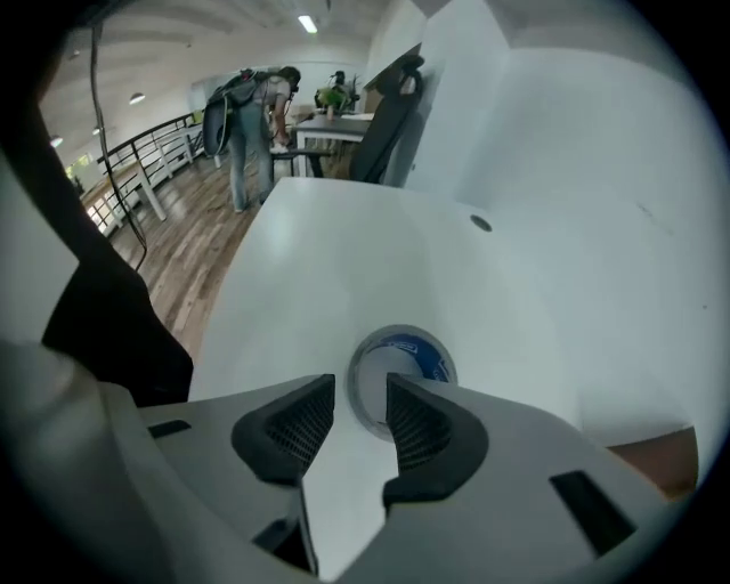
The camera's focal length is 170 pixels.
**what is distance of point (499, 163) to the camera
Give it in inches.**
14.7 in.

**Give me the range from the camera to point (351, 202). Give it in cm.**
32.3 cm.

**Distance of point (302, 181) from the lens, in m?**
0.342 m.

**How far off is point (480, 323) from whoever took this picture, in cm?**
22.1 cm.

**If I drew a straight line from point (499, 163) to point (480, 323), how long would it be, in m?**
0.511 m.

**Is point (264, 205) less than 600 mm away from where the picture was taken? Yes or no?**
Yes.

